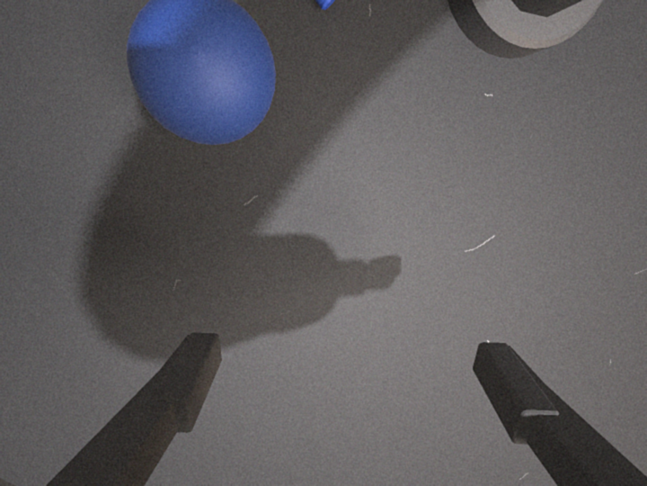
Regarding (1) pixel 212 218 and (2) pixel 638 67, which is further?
(2) pixel 638 67

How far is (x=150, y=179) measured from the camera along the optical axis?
0.548 feet

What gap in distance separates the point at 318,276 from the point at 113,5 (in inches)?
6.44

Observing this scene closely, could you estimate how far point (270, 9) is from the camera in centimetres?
16.1

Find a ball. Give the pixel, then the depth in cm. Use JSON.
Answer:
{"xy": [201, 68], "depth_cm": 11.2}

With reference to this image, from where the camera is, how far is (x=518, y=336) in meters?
0.238

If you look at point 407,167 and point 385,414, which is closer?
point 407,167

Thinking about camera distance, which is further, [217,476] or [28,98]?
[217,476]

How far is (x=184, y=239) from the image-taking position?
0.177 metres

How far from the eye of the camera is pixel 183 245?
6.99 inches

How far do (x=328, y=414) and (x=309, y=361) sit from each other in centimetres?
4.3

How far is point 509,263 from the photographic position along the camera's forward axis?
22.3 centimetres

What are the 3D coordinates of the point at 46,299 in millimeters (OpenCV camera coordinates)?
(-142, 29, 170)

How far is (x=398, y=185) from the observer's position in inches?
7.66

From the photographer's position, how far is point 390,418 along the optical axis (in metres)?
0.231

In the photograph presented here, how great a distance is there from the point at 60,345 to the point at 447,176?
23.6 centimetres

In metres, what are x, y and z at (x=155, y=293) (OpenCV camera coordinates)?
(-0.091, 0.028, 0.180)

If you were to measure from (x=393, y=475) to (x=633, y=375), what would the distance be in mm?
216
